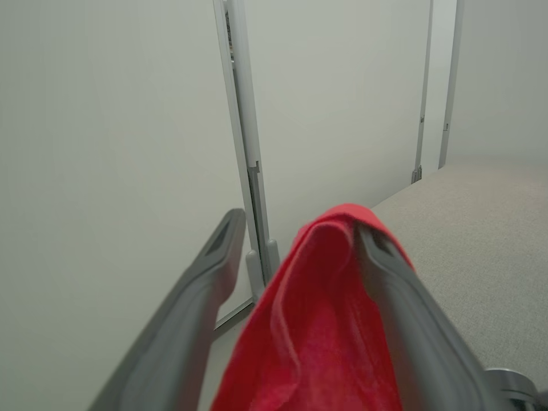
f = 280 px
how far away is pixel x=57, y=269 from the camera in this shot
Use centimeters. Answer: 54.3 cm
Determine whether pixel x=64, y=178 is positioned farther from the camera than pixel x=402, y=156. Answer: no
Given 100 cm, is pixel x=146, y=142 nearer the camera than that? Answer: yes
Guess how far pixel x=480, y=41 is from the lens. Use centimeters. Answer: 103.8 cm
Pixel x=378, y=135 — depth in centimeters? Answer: 112.3 cm
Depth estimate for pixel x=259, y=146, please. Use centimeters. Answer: 77.0 cm
